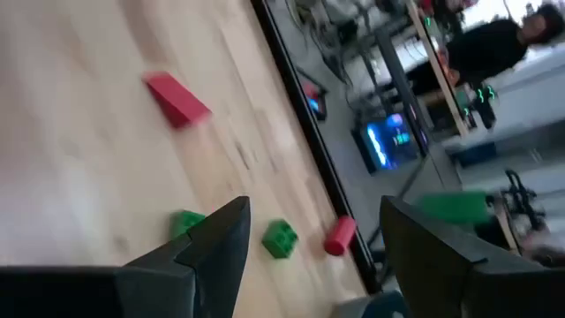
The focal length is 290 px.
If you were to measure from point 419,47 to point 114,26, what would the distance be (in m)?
3.553

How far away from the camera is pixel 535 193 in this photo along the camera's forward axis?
120.12 inches

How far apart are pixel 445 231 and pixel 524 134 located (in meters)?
4.704

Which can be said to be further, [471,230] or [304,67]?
[471,230]

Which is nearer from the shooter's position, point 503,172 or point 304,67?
point 304,67

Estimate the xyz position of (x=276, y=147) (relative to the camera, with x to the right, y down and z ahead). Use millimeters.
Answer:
(-12, -18, 393)

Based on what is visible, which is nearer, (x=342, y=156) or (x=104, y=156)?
(x=104, y=156)

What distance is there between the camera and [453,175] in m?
4.375

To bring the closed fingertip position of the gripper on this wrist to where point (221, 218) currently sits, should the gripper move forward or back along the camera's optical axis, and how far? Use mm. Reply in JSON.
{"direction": "back", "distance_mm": 24}

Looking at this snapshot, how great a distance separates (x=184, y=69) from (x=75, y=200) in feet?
0.568

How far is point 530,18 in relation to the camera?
7.836 ft

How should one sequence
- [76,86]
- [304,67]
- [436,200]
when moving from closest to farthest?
[76,86]
[304,67]
[436,200]

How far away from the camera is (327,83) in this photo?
9.165ft

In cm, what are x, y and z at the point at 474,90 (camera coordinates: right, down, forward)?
(185.3, -68.9, 279.1)

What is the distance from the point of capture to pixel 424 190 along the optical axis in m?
4.129

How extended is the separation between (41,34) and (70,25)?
2.5 centimetres

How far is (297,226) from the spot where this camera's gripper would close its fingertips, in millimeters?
275

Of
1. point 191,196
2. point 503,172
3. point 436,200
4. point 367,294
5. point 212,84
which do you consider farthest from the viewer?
point 503,172

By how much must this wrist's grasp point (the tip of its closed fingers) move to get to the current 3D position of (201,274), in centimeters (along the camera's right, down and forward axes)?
(-3.0, 0.7, -4.4)

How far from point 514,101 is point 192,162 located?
165.53 inches

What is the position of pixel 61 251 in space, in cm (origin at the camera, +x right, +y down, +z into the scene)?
(-14.6, 5.9, 18.5)

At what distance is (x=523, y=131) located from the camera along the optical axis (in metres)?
3.642

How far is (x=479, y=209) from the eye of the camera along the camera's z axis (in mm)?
3001

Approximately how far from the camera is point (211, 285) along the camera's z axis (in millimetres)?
71

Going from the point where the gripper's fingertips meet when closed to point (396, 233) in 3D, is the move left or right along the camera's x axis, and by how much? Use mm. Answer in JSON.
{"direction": "right", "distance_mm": 24}

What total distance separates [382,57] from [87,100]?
3121 mm

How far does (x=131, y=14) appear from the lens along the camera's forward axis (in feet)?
0.916
